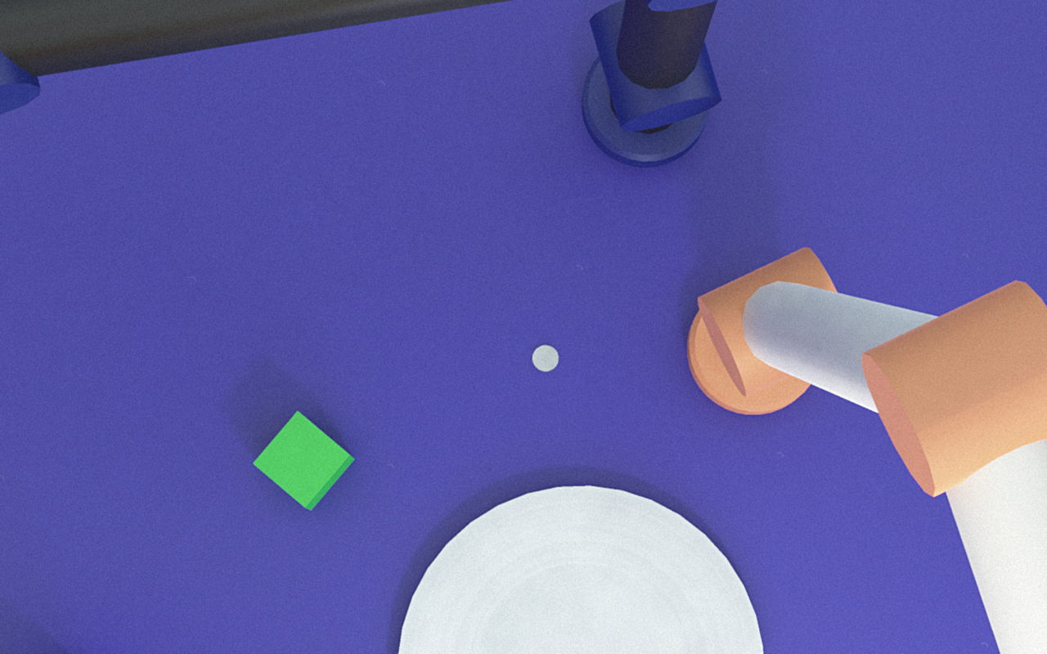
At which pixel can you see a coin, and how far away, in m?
(545, 358), 1.901 m

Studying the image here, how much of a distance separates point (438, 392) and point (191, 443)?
18.8cm

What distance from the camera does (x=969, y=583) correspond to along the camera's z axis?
1884 mm

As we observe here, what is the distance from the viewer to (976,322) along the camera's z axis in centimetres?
117.9

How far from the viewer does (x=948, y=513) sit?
189.0cm

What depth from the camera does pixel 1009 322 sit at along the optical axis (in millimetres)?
1173

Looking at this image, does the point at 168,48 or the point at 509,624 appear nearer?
the point at 168,48

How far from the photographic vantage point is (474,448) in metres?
1.896

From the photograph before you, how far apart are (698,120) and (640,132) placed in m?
0.045

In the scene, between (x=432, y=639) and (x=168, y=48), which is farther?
(x=432, y=639)

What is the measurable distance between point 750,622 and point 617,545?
0.112m

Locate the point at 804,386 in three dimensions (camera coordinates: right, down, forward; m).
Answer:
(0.206, 0.044, 1.867)

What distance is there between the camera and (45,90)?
1.927 m

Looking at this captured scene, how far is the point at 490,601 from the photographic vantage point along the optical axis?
1877mm

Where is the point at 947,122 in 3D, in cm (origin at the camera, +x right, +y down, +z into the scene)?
(32.1, -15.5, 192.3)

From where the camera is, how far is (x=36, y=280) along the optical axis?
191.1cm

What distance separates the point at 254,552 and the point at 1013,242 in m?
0.614
